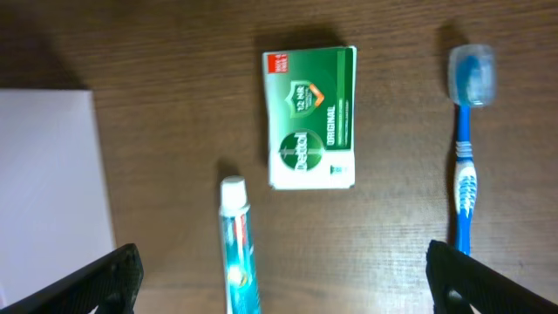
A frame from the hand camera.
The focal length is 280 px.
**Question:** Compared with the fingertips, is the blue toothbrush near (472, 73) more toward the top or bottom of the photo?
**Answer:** top

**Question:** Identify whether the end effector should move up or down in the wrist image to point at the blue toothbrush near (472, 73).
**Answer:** up

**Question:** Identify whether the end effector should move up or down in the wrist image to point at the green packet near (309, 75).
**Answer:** up

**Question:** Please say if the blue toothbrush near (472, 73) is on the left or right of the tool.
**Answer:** right

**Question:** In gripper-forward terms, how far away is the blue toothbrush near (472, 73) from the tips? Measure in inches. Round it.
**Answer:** ~4 inches

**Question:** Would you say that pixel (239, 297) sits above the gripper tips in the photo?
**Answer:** no

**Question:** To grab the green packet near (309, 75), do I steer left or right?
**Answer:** right

